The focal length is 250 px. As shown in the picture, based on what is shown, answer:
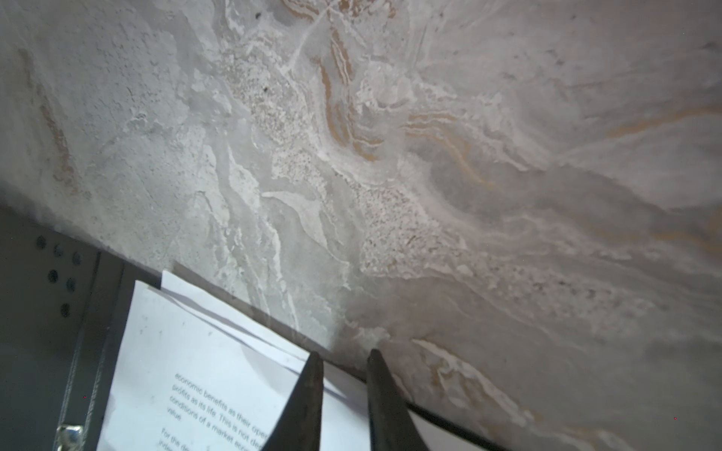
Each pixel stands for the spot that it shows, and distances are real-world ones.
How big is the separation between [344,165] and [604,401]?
0.111 m

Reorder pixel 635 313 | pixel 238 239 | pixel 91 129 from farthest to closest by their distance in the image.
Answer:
pixel 91 129, pixel 238 239, pixel 635 313

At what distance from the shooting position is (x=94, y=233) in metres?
0.149

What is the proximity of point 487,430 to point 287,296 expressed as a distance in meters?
0.085

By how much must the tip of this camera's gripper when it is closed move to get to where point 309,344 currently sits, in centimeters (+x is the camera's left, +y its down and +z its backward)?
(1.4, -0.2, -1.1)

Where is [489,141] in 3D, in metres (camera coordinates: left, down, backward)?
(-0.051, -0.027, -0.089)

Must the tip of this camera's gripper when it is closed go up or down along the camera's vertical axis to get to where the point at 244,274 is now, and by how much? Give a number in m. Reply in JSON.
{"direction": "up", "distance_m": 0.028}

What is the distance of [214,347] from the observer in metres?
0.116

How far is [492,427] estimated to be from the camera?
8.5cm

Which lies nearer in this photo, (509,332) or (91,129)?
(509,332)

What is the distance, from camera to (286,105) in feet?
0.374

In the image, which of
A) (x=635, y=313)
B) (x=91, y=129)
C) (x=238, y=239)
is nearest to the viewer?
(x=635, y=313)

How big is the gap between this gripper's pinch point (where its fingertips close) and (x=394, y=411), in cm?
3.3

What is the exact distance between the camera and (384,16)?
4.02 inches

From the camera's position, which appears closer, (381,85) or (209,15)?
(381,85)

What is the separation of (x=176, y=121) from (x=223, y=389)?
12.7cm

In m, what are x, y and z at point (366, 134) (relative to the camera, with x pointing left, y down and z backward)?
(-0.009, -0.033, -0.102)

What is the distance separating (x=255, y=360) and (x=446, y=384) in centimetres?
7.8

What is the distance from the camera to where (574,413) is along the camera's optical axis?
0.258 feet

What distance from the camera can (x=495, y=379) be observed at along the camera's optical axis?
8.5cm

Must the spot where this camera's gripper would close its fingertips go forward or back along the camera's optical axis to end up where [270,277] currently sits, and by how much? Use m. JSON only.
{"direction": "forward", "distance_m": 0.018}

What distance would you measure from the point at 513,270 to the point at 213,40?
16.5 cm

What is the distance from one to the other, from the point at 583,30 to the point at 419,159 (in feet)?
0.206

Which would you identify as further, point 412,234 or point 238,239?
point 238,239

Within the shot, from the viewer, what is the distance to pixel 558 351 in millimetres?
80

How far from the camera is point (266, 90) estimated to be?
0.385 feet

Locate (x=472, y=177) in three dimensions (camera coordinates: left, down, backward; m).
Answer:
(-0.046, -0.015, -0.090)
